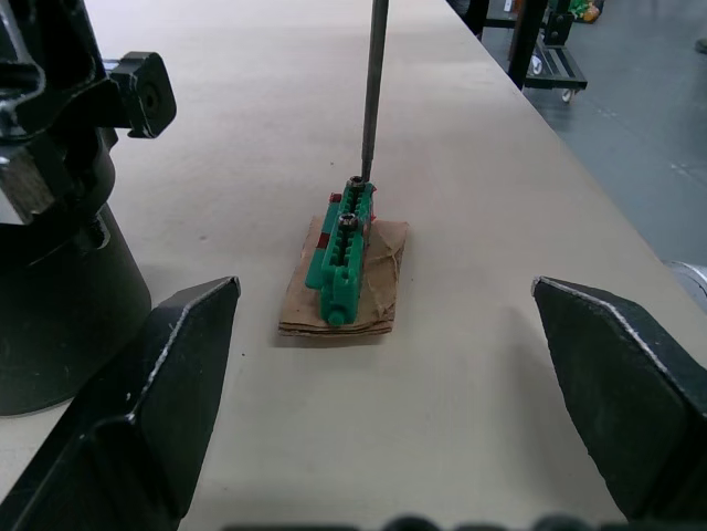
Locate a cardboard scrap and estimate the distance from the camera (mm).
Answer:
(380, 290), 114 mm

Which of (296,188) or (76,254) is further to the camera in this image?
(296,188)

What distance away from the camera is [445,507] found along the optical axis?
80 mm

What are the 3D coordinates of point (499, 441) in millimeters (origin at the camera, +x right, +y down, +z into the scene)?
(30, 37, 89)

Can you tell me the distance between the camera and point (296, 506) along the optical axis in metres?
0.08

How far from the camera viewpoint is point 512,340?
0.11m

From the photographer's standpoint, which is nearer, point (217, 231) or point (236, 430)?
point (236, 430)

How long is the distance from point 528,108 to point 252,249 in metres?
0.15

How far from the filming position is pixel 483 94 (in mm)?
222

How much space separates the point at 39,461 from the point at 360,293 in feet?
0.24

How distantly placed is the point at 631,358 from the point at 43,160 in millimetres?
91

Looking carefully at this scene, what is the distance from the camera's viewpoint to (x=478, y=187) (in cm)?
15.8

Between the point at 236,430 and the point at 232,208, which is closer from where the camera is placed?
the point at 236,430

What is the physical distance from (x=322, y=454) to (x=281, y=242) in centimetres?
6.7

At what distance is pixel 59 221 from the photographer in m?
0.07

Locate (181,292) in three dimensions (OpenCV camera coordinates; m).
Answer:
(-0.033, 0.006, 0.086)

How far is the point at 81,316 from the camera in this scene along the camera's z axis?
0.09 meters

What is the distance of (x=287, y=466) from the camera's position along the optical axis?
3.36 inches
